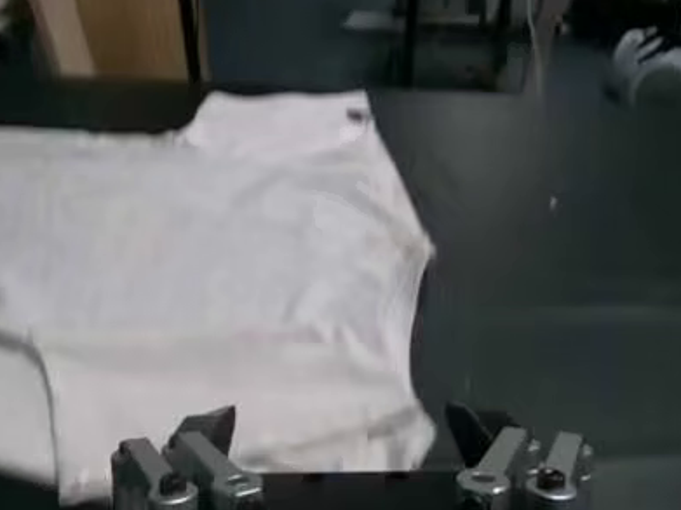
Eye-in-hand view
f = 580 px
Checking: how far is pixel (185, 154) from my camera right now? It's 66.3 centimeters away.
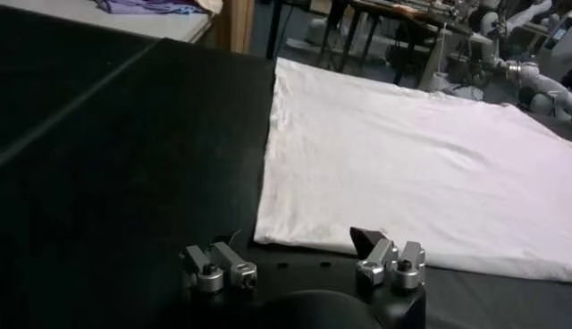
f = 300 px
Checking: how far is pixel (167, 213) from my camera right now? It's 25.6 centimeters away.
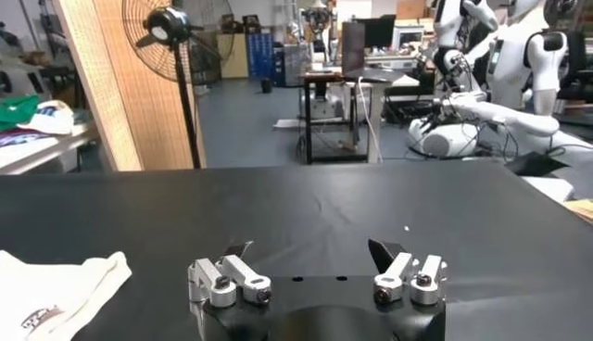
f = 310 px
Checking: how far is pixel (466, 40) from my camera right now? It's 238.6 centimeters away.
